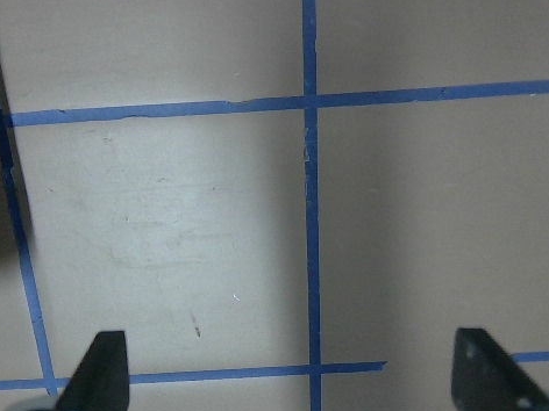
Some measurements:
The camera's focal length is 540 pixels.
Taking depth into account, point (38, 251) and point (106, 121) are 0.124 metres apart.
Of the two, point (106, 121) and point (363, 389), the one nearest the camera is point (106, 121).
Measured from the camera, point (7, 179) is 0.415 metres away.
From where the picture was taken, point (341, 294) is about 0.461 metres away.
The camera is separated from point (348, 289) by 0.460 metres.
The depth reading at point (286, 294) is 0.459 metres.
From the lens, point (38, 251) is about 0.435 metres away.
